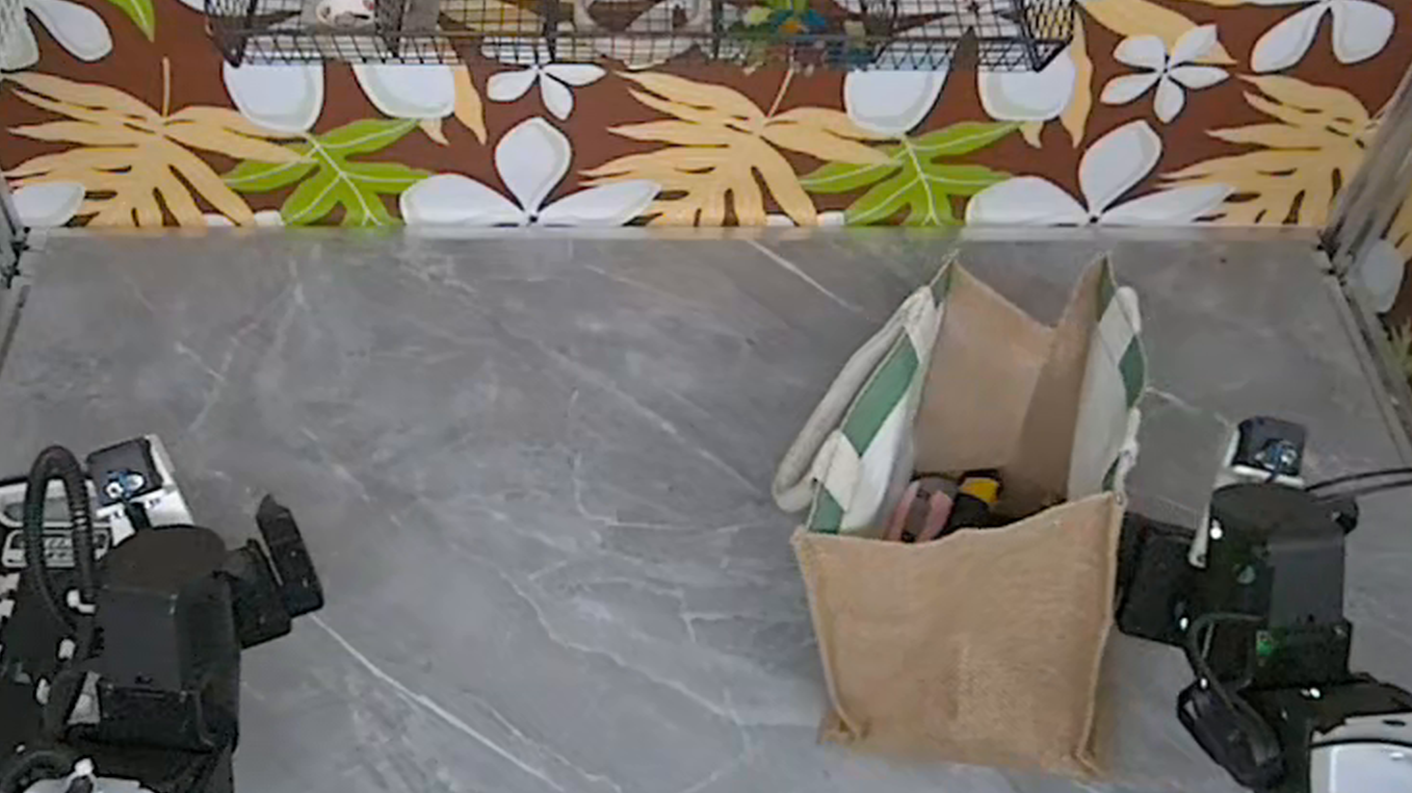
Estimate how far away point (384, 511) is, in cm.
106.1
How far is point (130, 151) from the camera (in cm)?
119.5
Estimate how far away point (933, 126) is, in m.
1.174
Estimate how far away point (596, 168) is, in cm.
122.3
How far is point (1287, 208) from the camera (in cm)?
125.3
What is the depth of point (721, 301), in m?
1.181
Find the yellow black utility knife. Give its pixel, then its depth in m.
(975, 499), 1.019 m
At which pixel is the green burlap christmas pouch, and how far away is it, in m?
(996, 651), 0.868 m
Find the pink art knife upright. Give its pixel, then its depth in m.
(925, 512), 0.997 m
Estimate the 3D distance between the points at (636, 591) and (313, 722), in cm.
24.0
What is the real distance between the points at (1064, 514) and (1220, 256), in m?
0.577
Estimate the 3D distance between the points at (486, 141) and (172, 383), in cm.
32.7
